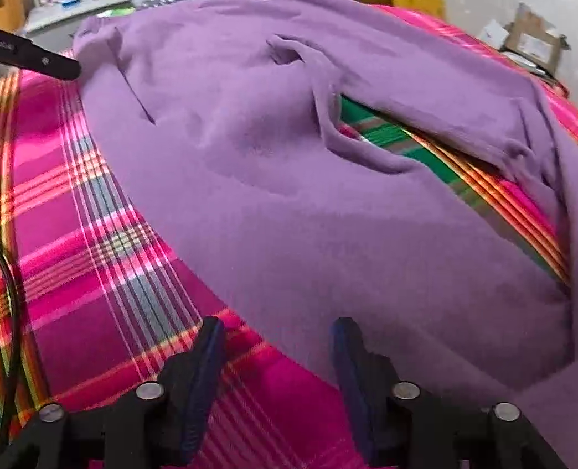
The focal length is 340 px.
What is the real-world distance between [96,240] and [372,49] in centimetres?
32.1

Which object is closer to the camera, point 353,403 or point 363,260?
point 353,403

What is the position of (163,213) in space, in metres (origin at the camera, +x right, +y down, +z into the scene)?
(-0.061, -0.010, 0.158)

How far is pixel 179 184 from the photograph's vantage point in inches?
6.58

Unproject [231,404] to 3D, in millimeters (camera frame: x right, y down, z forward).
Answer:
(-21, 61, 112)

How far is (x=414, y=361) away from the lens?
122mm

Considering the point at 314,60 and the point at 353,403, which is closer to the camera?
the point at 353,403

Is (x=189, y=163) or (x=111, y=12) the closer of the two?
(x=189, y=163)

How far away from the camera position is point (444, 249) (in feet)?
0.518

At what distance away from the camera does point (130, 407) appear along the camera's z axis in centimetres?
6.8

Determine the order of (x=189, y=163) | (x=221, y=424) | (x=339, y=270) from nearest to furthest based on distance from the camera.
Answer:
(x=221, y=424), (x=339, y=270), (x=189, y=163)

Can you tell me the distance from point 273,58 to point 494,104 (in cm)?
21.7

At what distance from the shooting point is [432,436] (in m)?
0.059

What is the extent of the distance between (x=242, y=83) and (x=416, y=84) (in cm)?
16.9

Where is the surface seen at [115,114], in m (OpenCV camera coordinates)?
(-0.117, -0.082, 0.202)

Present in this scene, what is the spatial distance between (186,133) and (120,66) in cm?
14.0

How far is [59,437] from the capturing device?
2.15 inches

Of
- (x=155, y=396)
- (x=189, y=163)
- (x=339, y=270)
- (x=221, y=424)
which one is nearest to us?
(x=155, y=396)

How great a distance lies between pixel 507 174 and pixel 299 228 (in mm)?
169

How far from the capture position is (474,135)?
22.2 centimetres

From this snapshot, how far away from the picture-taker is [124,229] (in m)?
0.152

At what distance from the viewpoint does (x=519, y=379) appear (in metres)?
0.119

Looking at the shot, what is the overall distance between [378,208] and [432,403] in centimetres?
11.4
